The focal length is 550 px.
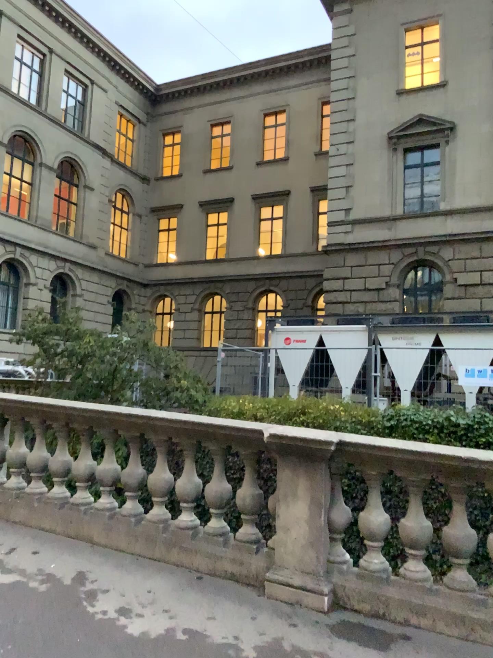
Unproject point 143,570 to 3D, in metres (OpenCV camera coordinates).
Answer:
(-0.70, 1.70, 3.75)

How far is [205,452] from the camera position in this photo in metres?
4.09

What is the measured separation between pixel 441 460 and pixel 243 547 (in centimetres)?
150

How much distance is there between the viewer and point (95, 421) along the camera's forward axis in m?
4.47

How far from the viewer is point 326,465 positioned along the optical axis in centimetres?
358

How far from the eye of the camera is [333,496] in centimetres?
359

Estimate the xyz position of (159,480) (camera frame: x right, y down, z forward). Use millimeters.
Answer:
(-657, 1208, 4168)

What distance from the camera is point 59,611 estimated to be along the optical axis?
311 cm

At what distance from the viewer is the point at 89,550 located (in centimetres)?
406

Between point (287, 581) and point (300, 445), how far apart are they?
854 mm

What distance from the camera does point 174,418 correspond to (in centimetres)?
412

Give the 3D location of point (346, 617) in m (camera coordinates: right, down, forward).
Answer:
(0.61, 1.77, 3.30)

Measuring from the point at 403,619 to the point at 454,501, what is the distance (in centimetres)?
76

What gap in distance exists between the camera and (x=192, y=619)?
3.14 metres

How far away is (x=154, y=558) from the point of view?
395 cm

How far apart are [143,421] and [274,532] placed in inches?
51.4
